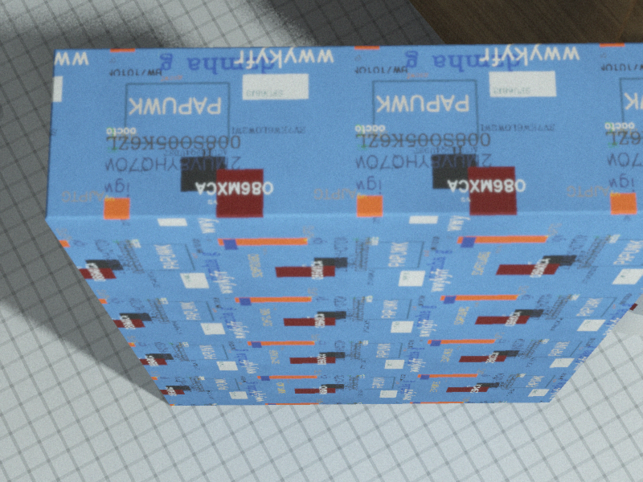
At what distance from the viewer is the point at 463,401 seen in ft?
2.221

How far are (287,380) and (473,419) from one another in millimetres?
110

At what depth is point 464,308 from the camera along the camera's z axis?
49.4 cm

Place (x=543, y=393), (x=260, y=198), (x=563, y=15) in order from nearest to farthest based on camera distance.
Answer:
(x=260, y=198)
(x=563, y=15)
(x=543, y=393)

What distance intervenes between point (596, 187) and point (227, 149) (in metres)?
0.104

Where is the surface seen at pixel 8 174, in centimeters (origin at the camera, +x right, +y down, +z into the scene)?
(-16.1, -3.4, 71.9)

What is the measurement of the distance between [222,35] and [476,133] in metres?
0.368

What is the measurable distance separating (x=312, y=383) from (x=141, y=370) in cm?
10.4

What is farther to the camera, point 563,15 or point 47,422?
point 47,422

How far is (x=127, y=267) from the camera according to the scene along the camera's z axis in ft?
1.435

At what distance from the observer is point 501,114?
1.299 ft

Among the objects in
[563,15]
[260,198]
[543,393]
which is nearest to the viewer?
[260,198]

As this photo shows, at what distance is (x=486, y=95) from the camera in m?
0.398

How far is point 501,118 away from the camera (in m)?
0.396

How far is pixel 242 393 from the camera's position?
0.652m

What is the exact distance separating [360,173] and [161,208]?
5.6 cm

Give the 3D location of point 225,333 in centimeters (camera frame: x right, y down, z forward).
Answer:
(-3.6, 3.5, 53.0)

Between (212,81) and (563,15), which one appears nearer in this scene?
(212,81)

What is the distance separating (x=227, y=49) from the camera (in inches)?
15.84

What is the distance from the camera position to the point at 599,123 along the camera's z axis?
0.395 m

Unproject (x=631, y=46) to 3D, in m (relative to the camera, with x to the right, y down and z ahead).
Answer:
(0.089, -0.056, 0.401)

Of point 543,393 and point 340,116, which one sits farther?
point 543,393

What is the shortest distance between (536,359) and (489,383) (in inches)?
2.19
